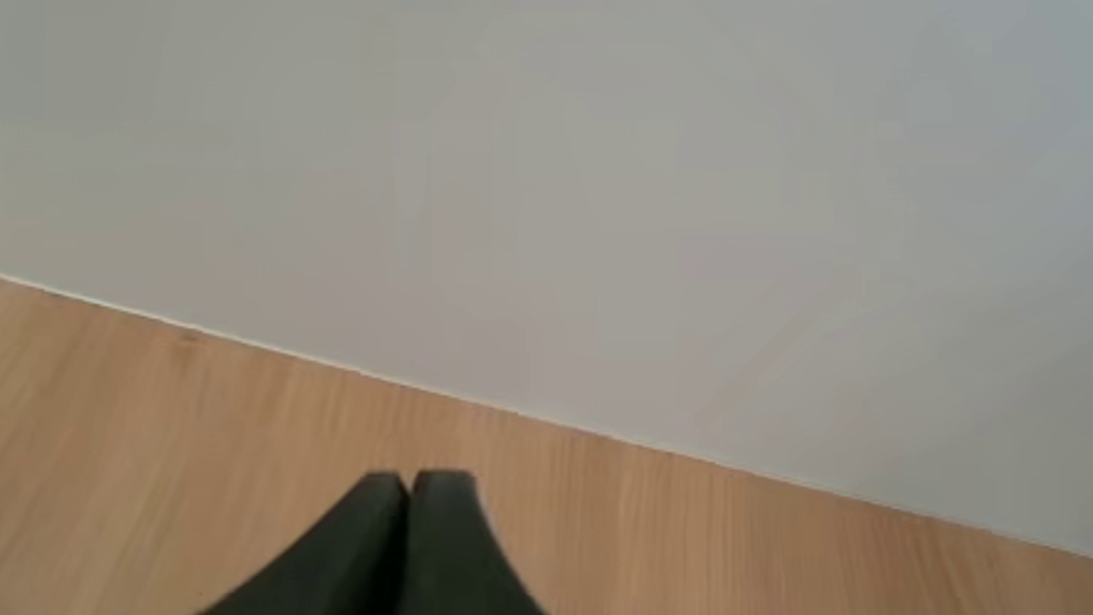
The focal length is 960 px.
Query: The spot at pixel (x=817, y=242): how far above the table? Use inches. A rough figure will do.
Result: Its height is 6 inches.
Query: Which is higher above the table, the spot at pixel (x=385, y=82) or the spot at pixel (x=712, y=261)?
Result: The spot at pixel (x=385, y=82) is higher.
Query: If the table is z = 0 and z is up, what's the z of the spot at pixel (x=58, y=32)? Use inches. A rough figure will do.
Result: It's 6 inches up.
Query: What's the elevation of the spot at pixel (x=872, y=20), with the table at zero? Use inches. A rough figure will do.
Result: It's 10 inches up.
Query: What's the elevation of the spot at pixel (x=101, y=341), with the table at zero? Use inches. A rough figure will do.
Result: Its height is 0 inches.
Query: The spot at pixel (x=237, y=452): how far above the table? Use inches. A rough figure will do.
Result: Its height is 0 inches.
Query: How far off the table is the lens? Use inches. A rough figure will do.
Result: It's 15 inches up.
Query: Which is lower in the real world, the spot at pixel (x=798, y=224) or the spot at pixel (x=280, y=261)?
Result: The spot at pixel (x=280, y=261) is lower.
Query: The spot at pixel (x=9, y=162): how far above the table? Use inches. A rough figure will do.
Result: It's 3 inches up.
